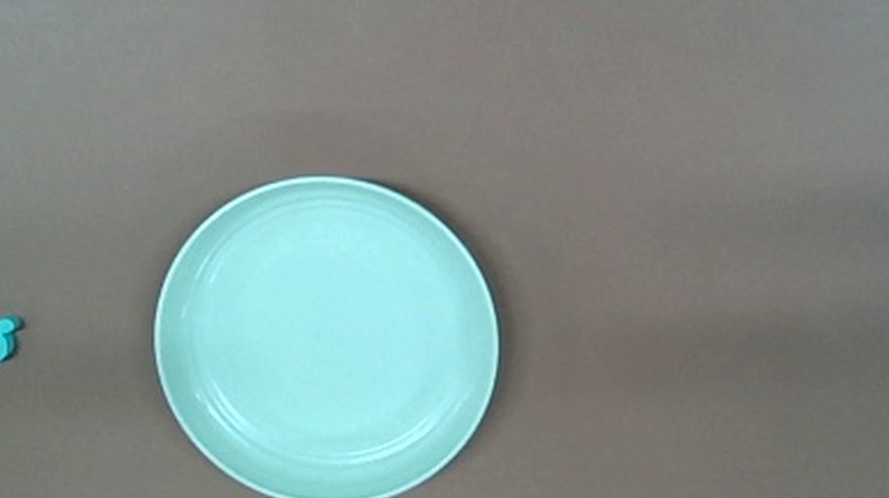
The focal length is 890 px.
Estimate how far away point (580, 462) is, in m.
0.548
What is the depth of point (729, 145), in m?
0.514
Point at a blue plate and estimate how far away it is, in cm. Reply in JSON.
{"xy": [325, 320], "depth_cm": 53.1}
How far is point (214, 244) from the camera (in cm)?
51.4
